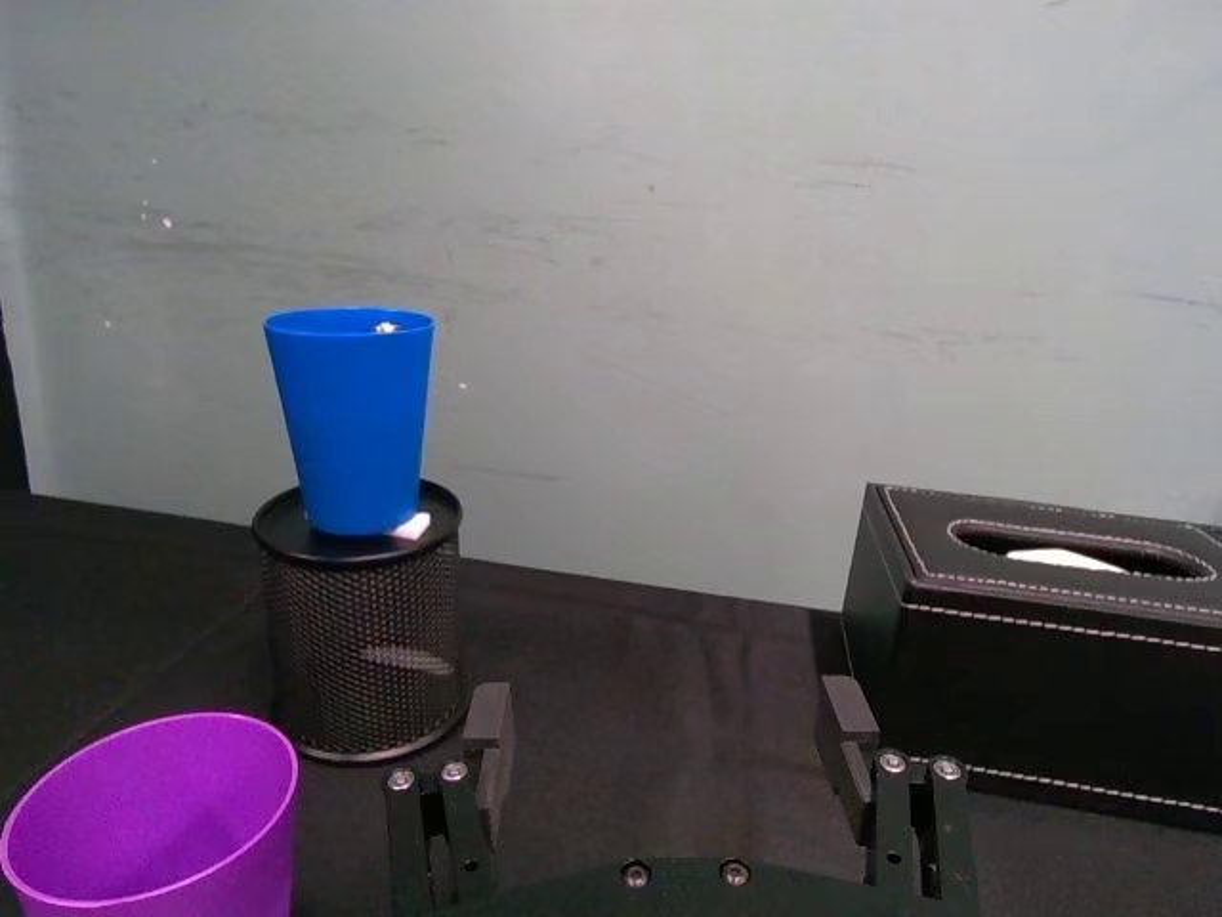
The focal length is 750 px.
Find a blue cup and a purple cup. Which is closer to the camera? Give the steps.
Blue cup: pixel (350, 421), depth ~ 27.2 cm
Purple cup: pixel (155, 831), depth ~ 21.1 cm
Depths: 21.1 < 27.2
Closer to the camera: purple cup
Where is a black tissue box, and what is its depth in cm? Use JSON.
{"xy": [1039, 640], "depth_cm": 29.2}
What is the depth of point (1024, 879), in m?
0.28
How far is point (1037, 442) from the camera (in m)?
0.71
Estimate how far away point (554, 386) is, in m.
0.77
